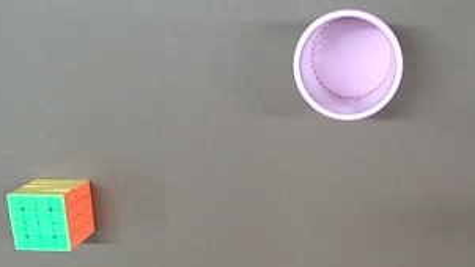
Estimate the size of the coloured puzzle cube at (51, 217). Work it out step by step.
Actual size ~ 7.3 cm
Opposite edges: (51, 179), (51, 250)
Apparent size = 250 - 179 = 71 px
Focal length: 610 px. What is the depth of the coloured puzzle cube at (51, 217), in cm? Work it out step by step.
Distance from the camera = focal length * actual size / apparent size = 610 * 7.3 / 71 = 62.7 cm
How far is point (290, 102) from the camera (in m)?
0.610
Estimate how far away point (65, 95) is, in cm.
62.4
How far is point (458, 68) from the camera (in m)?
0.589
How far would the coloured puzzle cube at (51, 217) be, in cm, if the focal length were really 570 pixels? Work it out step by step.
Distance from the camera = focal length * actual size / apparent size = 570 * 7.3 / 71 = 58.6 cm
